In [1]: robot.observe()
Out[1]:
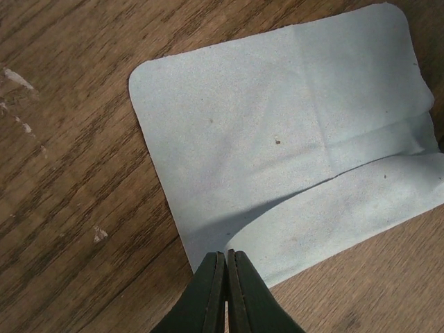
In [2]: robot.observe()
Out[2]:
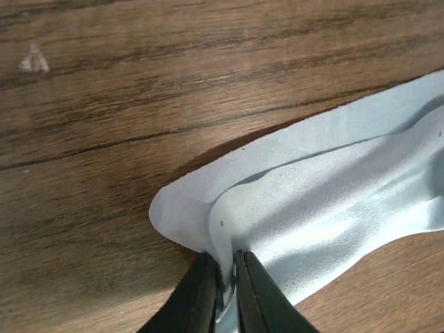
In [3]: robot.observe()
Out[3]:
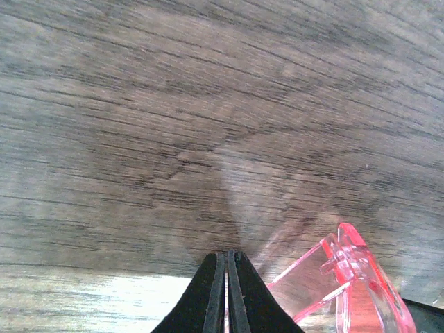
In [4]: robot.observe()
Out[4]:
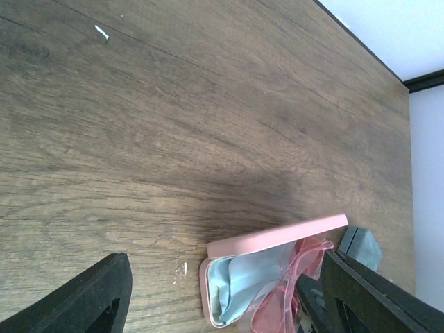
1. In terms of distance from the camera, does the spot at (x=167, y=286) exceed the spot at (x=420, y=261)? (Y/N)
N.
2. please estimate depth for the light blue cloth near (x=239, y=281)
Approx. 0.302 meters.
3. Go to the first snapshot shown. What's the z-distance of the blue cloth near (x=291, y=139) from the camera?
Approx. 0.120 meters.
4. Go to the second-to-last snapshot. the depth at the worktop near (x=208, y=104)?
Approx. 0.073 meters.
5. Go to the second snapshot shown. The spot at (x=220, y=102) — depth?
Approx. 0.075 meters.
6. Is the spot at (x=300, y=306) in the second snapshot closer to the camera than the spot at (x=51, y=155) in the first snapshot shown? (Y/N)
N.
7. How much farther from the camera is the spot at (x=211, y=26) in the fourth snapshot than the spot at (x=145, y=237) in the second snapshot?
0.239 meters.
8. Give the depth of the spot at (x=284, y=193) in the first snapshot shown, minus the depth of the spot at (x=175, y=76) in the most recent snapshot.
-0.166 meters.
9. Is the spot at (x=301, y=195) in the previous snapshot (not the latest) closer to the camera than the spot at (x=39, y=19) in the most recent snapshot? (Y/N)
Y.
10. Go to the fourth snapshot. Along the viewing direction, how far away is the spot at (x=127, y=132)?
Approx. 0.249 meters.
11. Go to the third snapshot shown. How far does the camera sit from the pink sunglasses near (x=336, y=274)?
Approx. 0.105 meters.
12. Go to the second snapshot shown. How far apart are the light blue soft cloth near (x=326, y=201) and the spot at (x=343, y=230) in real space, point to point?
Approx. 0.018 meters.
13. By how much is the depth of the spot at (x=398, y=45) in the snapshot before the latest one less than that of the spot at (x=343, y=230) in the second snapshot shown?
0.022 meters.
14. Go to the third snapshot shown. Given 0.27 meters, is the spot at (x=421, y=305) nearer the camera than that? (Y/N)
Y.
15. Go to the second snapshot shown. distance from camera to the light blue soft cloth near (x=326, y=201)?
Approx. 0.093 meters.
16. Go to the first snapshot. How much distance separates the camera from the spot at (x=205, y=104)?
Approx. 0.112 meters.
